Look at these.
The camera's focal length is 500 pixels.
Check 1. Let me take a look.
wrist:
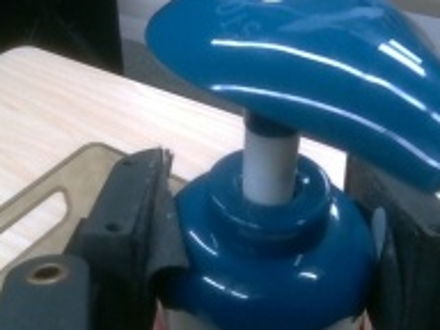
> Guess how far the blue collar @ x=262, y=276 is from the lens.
0.075 m
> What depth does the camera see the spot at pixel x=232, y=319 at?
0.074 m
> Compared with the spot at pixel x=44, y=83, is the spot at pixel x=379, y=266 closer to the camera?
yes
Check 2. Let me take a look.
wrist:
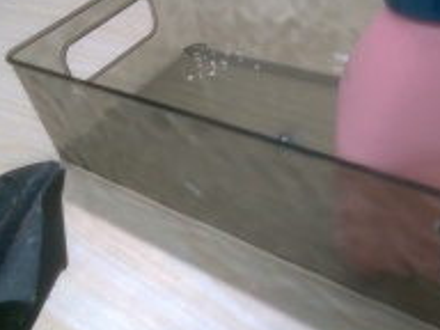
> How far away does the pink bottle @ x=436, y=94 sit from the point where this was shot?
0.151 m
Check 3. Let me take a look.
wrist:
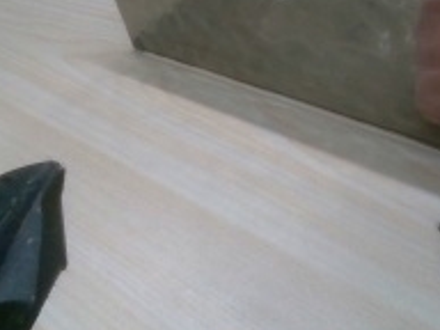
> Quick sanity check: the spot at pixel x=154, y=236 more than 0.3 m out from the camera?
no
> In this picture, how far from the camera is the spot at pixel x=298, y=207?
0.216 m
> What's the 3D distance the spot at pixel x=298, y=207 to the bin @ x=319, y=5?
0.085 m
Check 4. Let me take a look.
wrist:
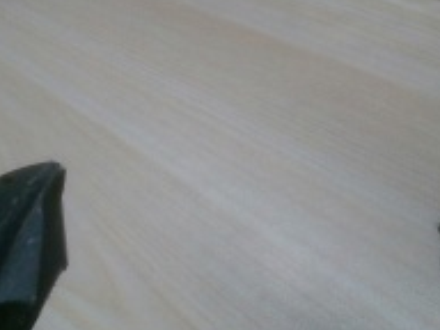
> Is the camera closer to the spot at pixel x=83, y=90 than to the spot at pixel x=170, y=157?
no
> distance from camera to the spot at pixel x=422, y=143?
0.173 m
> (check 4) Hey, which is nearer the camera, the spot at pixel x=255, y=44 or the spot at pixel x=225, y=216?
the spot at pixel x=225, y=216
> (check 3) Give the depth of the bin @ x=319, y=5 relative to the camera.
0.206 m
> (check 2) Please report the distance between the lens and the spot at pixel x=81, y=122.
0.265 m
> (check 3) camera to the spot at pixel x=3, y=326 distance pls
0.071 m
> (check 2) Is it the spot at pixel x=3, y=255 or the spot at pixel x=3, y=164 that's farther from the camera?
the spot at pixel x=3, y=164
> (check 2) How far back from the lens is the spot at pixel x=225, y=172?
0.213 m
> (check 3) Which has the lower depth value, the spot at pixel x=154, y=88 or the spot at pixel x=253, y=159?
the spot at pixel x=253, y=159
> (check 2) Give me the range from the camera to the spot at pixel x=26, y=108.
0.375 m
